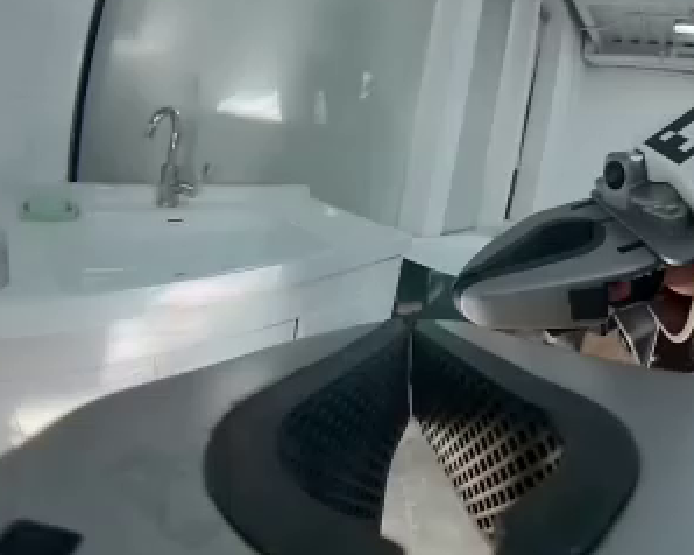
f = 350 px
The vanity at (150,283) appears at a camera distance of 0.490 meters.
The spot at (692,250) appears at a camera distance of 0.136 meters.
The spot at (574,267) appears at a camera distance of 0.163 meters.
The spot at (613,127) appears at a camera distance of 3.197 meters.
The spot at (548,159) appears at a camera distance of 2.937 meters.
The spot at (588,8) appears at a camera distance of 2.346 meters.
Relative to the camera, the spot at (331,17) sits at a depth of 1.107 meters.
